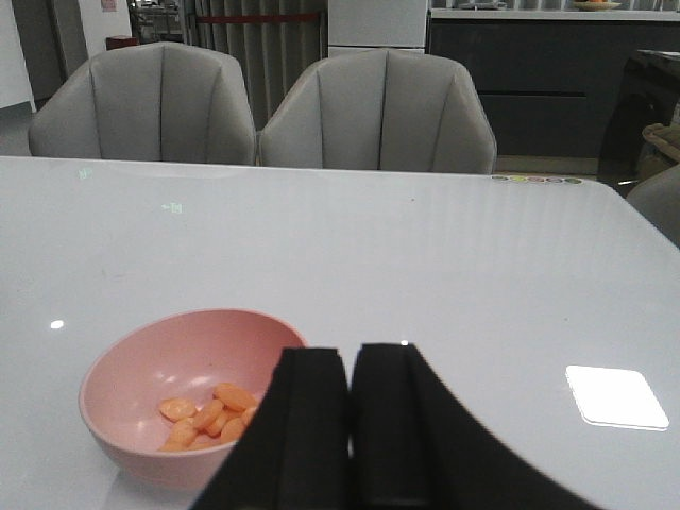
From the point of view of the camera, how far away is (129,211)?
2.320ft

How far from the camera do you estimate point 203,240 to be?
2.049ft

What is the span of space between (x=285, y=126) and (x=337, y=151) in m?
0.13

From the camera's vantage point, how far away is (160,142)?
1.21 metres

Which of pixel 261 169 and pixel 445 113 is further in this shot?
pixel 445 113

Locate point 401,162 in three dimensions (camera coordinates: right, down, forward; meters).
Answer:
(0.140, -0.176, 1.139)

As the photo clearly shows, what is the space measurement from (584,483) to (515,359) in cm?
11.9

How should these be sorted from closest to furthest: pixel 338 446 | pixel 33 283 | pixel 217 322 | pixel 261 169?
1. pixel 338 446
2. pixel 217 322
3. pixel 33 283
4. pixel 261 169

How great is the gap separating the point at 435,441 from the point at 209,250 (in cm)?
54.7

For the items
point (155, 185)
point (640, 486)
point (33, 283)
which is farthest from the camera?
point (155, 185)

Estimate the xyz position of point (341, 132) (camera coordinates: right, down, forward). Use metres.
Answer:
(0.011, -0.242, 1.144)

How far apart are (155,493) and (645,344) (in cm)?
39.4

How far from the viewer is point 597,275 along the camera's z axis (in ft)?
1.82

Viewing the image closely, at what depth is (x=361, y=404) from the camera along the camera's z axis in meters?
0.10

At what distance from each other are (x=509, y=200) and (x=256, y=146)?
0.55 meters

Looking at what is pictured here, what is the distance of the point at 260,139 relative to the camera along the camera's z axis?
1077 millimetres

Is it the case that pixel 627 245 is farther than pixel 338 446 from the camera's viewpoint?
Yes

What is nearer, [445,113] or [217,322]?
[217,322]

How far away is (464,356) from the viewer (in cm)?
42.7

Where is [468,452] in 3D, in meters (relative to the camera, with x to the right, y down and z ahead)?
(0.019, 0.030, 0.076)

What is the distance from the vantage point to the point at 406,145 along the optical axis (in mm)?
1128

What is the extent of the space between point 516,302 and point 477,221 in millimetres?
198

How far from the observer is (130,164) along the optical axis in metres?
0.90
